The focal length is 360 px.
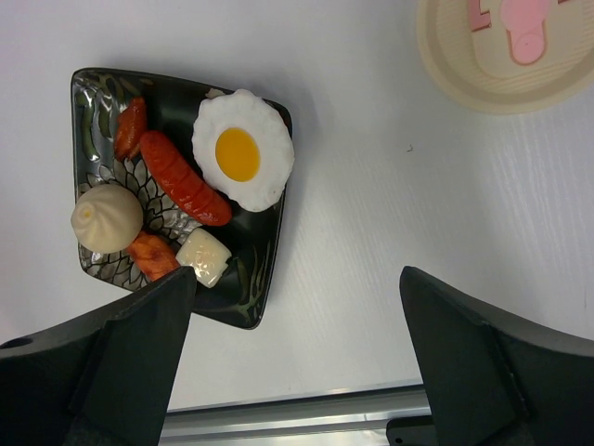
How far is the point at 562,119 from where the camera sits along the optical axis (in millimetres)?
225

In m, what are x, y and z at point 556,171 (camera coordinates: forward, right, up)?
(0.234, 0.167, 0.036)

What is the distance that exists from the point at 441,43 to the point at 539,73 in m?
0.06

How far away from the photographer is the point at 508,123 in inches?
9.22

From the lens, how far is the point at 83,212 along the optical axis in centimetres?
28.9

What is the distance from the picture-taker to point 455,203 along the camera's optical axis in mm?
258

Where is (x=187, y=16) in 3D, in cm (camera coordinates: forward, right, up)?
(27.3, -8.6, 16.0)

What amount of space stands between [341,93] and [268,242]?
124 millimetres

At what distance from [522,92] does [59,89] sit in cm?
37.1

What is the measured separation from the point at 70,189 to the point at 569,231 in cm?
42.6

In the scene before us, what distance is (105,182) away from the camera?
1.056ft

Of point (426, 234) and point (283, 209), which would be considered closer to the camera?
point (426, 234)

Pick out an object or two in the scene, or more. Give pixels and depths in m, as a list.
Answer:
- lid (501, 57): 0.213 m
- black square plate (94, 84): 0.285 m

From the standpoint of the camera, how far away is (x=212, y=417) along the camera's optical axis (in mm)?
399

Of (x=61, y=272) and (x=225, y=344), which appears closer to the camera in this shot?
(x=225, y=344)

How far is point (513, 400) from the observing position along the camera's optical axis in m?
0.07

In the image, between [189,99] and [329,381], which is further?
[329,381]

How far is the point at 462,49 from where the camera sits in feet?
0.72
